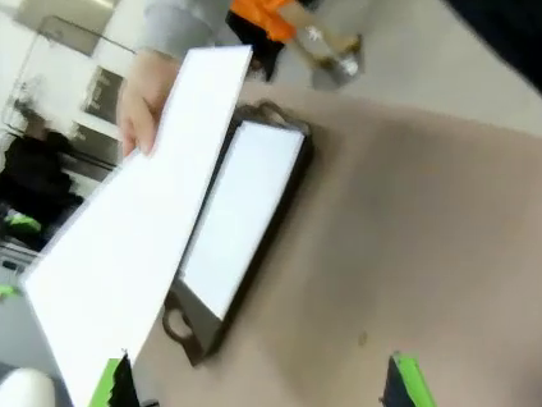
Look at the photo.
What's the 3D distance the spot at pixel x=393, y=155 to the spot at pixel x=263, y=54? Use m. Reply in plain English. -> The Euclidean distance from the spot at pixel x=393, y=155 to the spot at pixel x=263, y=54 measures 2.415 meters.
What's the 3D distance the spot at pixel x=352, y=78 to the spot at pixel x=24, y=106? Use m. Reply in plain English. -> The Euclidean distance from the spot at pixel x=352, y=78 to the spot at pixel x=24, y=106 measures 2.972 meters.
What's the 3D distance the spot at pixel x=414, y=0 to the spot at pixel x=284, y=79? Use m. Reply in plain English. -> The Euclidean distance from the spot at pixel x=414, y=0 to the spot at pixel x=284, y=79 measures 0.967 meters.
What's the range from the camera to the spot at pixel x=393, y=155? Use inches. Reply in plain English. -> The spot at pixel x=393, y=155 sits 19.4 inches from the camera.
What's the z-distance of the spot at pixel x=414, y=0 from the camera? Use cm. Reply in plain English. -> From where the picture was taken, the spot at pixel x=414, y=0 is about 195.3 centimeters away.
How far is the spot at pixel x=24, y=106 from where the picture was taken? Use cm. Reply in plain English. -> The spot at pixel x=24, y=106 is at a depth of 364.0 centimeters.
